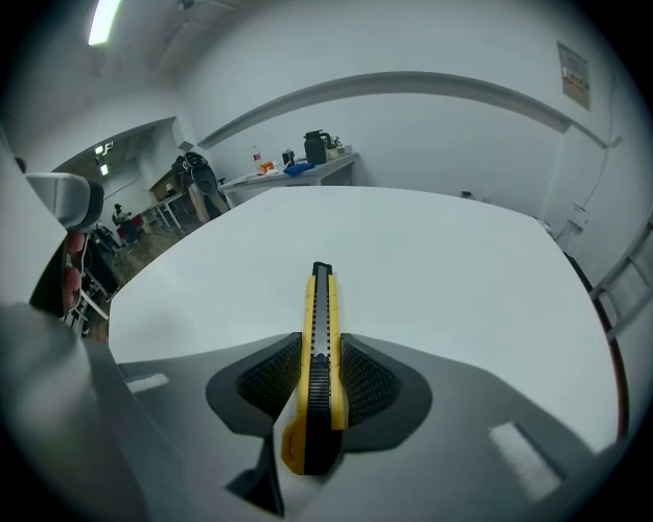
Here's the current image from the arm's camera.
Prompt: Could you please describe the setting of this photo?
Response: It is an indoor room with plain white walls and a large white table in the foreground.

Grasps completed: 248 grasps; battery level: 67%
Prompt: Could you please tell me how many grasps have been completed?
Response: 248 grasps have been completed.

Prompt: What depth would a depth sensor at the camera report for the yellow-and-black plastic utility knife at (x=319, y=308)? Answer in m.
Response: The camera sees the yellow-and-black plastic utility knife at (x=319, y=308) at a depth of 0.117 m.

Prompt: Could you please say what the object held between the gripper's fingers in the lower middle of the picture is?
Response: A utility knife

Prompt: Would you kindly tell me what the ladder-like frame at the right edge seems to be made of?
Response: It seems to be made of metal.

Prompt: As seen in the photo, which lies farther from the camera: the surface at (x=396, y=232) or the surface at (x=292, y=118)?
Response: From the camera's viewpoint, the farther of the surface at (x=396, y=232) and the surface at (x=292, y=118) is the surface at (x=292, y=118).

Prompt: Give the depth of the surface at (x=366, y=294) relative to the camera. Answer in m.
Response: The range from the camera to the surface at (x=366, y=294) is 0.150 m.

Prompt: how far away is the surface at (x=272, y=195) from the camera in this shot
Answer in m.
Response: From the viewpoint of this photo, the surface at (x=272, y=195) is 0.463 m away.

